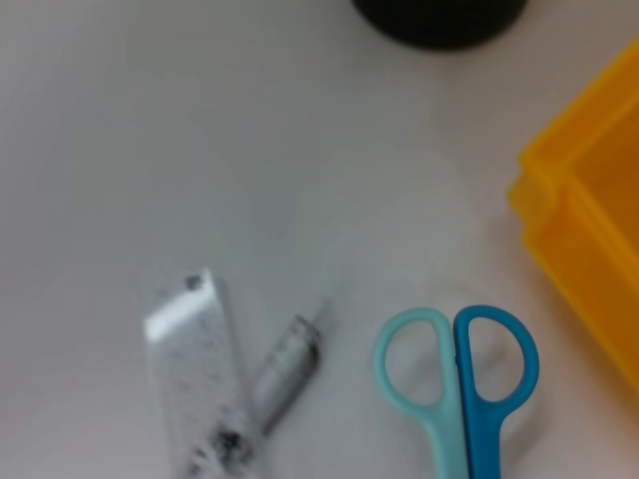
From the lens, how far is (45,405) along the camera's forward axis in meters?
0.213

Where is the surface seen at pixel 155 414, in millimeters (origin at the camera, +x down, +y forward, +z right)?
(60, 210, -56)

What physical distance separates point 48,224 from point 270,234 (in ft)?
0.274

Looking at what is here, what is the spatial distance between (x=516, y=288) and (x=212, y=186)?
0.400 feet

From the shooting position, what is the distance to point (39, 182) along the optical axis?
237 mm

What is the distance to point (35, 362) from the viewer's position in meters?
0.218

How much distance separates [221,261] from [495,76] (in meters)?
0.135

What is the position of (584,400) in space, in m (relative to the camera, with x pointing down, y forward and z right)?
(0.057, 0.215, 0.093)

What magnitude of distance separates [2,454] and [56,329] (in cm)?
4.4

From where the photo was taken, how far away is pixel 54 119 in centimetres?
24.4

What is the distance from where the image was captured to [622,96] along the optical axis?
0.178 m

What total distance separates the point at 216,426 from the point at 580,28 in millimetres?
218

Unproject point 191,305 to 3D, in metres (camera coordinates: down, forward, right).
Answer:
(0.024, 0.222, -0.047)

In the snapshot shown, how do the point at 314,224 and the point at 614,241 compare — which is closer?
the point at 614,241

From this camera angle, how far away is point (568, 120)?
0.592 ft

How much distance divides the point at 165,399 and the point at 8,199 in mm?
99

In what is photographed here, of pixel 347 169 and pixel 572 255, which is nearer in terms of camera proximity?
pixel 572 255

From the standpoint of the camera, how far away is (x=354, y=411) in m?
0.213

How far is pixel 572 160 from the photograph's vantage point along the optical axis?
0.185 metres

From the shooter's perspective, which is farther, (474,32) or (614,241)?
(474,32)

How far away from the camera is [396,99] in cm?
24.8
